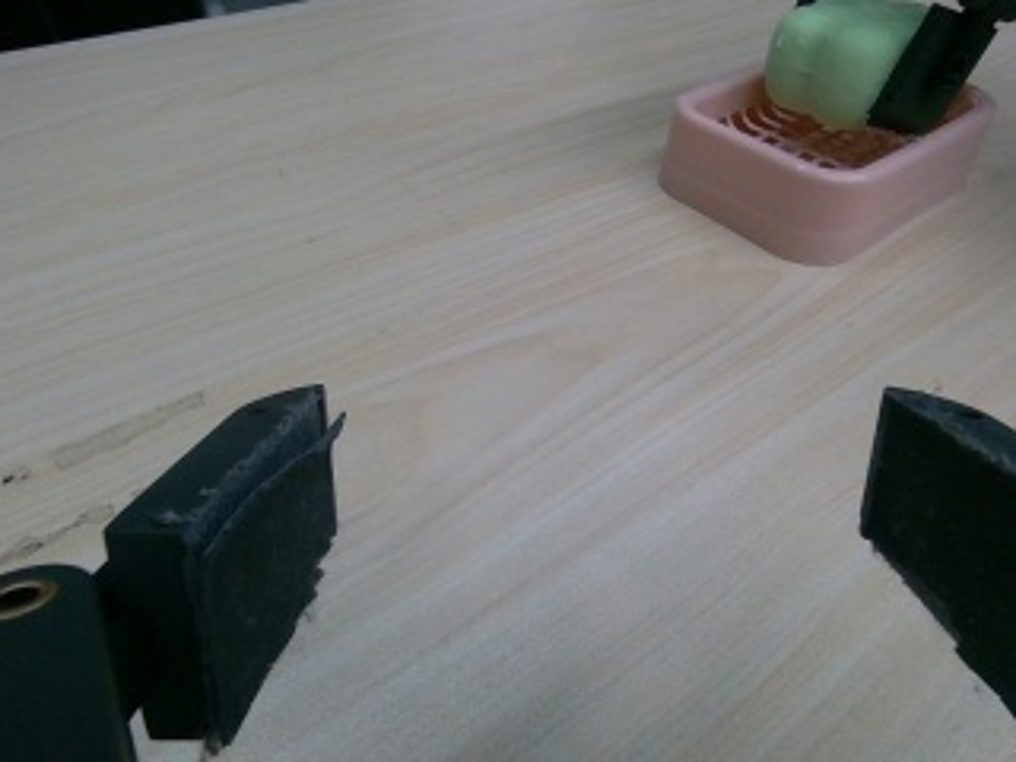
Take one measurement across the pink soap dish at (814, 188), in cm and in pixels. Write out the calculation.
Real span ≈ 12.4 cm
Edge pixels: (665, 161), (963, 179)
Span in pixels = √((963 - 665)² + (179 - 161)²) = 299 px
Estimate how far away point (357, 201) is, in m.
0.268
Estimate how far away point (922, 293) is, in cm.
24.0
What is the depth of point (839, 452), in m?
0.190
